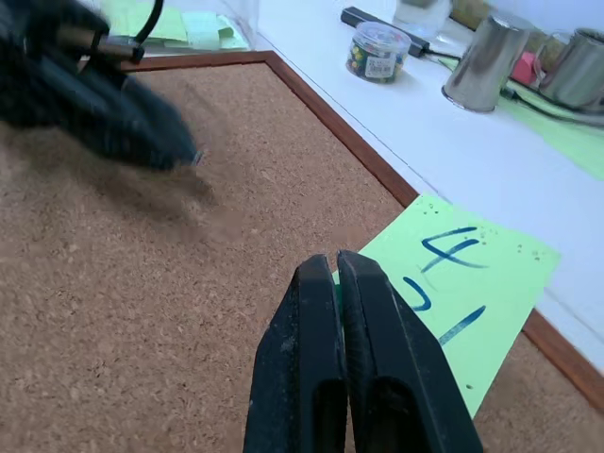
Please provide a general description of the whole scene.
A cork board with a brown frame rests on a white surface, and a light green note with dark handwritten marks lies over its edge. The dark fingers of a gripper appear in the foreground, and another dark mechanical arm is visible at the left. A small jar with colourful contents, metal containers and further green paper can be seen in the background.
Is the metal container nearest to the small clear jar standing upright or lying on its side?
Standing upright
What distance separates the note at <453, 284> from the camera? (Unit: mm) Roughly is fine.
The depth at the note at <453, 284> is 131 millimetres.
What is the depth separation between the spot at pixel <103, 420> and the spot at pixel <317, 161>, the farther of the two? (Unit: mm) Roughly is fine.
The depth of the spot at pixel <317, 161> exceeds that of the spot at pixel <103, 420> by 121 millimetres.
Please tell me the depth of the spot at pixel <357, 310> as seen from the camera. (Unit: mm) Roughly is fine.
Seen from the camera, the spot at pixel <357, 310> lies at a depth of 73 millimetres.
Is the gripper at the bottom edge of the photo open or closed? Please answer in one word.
Closed
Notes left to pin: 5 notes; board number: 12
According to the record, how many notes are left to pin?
5 notes
